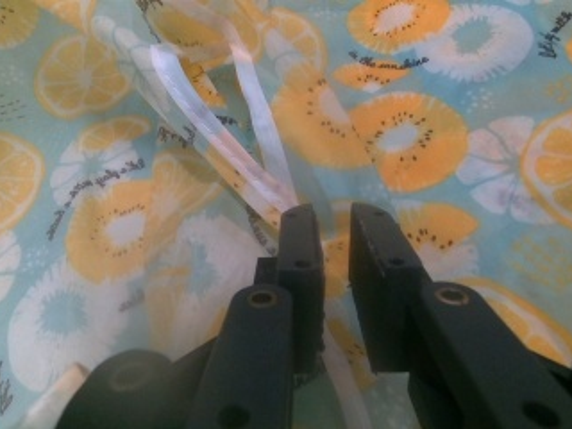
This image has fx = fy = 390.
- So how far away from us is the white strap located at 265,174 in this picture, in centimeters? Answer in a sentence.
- The white strap located at 265,174 is at a depth of 12.2 centimeters.
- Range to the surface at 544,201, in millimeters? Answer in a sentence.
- The camera is separated from the surface at 544,201 by 114 millimeters.
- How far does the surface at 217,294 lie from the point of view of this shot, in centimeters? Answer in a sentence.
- From the viewpoint of this photo, the surface at 217,294 is 10.4 centimeters away.
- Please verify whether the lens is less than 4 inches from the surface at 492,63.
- no
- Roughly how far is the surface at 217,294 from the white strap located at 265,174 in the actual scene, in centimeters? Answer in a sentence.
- The Euclidean distance from the surface at 217,294 to the white strap located at 265,174 measures 4.0 centimeters.
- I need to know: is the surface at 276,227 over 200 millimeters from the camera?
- no
